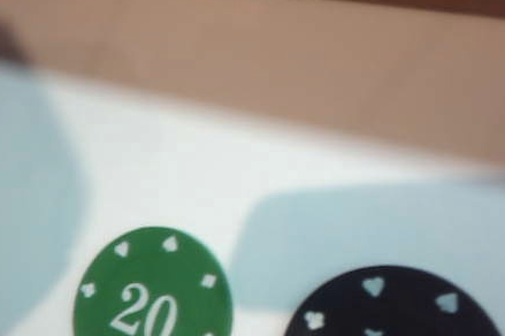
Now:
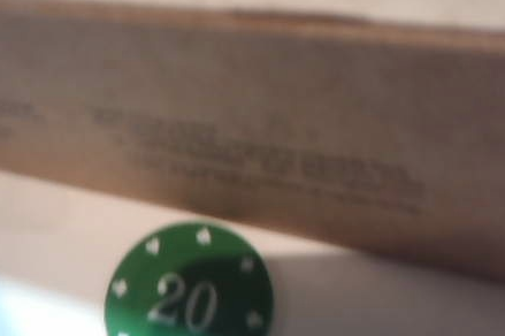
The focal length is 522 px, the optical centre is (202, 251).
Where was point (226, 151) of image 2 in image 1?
out of view
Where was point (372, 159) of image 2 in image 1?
out of view
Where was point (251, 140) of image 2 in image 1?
out of view
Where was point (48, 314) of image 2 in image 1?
[96, 105]
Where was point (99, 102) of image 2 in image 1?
out of view
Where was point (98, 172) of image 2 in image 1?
out of view
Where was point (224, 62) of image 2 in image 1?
out of view
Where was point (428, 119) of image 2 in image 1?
out of view
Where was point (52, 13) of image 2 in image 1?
out of view
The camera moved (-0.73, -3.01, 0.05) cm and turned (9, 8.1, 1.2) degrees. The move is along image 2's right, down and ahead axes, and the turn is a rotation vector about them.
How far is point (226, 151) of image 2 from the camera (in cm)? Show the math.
In image 1: out of view, so can't triangulate
Estimated depth ≈ 8.5 cm
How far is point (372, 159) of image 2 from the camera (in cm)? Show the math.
In image 1: out of view, so can't triangulate
Estimated depth ≈ 7.3 cm
